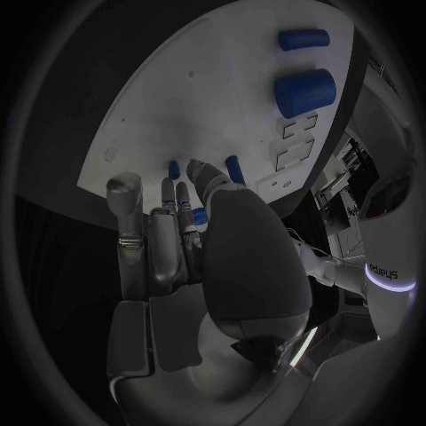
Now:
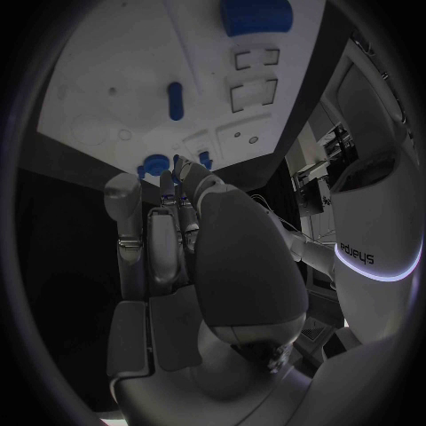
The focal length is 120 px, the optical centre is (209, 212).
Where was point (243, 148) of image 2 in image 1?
[278, 191]
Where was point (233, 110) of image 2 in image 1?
[277, 169]
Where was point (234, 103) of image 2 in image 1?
[278, 164]
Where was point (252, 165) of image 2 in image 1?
[282, 201]
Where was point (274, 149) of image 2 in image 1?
[303, 185]
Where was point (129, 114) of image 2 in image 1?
[184, 179]
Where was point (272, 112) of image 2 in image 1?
[304, 159]
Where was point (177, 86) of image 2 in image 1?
[233, 158]
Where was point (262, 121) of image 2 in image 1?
[296, 169]
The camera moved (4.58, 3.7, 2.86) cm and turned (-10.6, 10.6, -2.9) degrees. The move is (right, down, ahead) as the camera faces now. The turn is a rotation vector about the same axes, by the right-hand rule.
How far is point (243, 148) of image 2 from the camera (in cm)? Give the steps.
In image 1: (278, 191)
Lens distortion: too large to triangulate
Depth: about 28.4 cm
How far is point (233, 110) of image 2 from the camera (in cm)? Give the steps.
In image 1: (277, 169)
Lens distortion: too large to triangulate
Depth: about 15.1 cm
